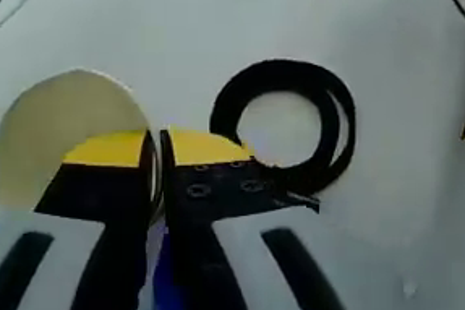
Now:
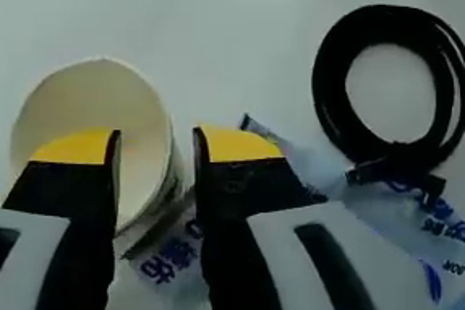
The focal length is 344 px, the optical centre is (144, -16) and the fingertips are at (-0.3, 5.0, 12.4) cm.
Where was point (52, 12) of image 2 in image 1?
[19, 54]
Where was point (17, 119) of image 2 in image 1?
out of view
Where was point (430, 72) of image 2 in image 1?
[317, 112]
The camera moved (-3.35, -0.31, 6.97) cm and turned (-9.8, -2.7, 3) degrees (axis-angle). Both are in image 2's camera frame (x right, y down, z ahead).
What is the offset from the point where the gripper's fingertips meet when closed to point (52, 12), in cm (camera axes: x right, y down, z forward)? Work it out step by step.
Same point in image 1: (19, 54)
Lens distortion: too large to triangulate
Depth by eye: about 27.6 cm
Right of the camera: about -7.6 cm
Down from the camera: about 2.3 cm
Offset = (right, down, depth) - fingertips = (-7.6, 2.3, 27.6) - (-0.3, 5.0, 12.4) = (-7.3, -2.7, 15.2) cm
Between the fingers? no
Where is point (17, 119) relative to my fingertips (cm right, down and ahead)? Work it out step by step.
Same point in image 1: out of view, so can't triangulate
Depth by eye: about 13.3 cm
Right of the camera: about -5.5 cm
Down from the camera: about 5.8 cm
Offset = (right, down, depth) - fingertips = (-5.5, 5.8, 13.3) - (-0.3, 5.0, 12.4) = (-5.2, 0.8, 0.9) cm
Between the fingers? no
